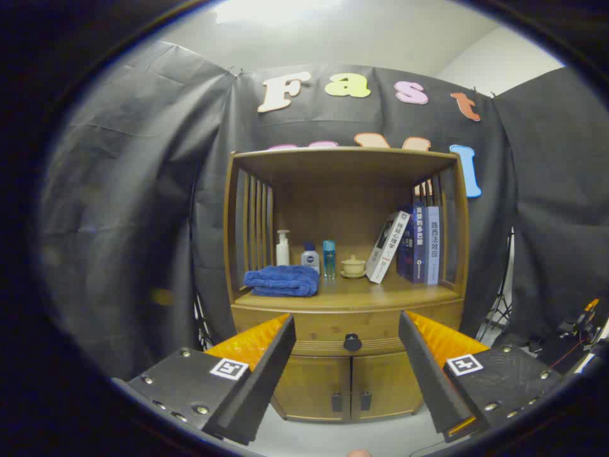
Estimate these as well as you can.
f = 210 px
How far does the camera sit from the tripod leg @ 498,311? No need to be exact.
The tripod leg @ 498,311 sits about 77 centimetres away.
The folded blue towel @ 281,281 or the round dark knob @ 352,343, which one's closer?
The round dark knob, by the look of it.
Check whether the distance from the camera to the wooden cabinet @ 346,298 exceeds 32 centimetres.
yep
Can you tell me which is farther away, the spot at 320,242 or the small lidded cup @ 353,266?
I think the spot at 320,242.
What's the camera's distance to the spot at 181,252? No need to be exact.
Approximately 76 centimetres.
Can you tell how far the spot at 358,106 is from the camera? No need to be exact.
Somewhere near 82 centimetres.
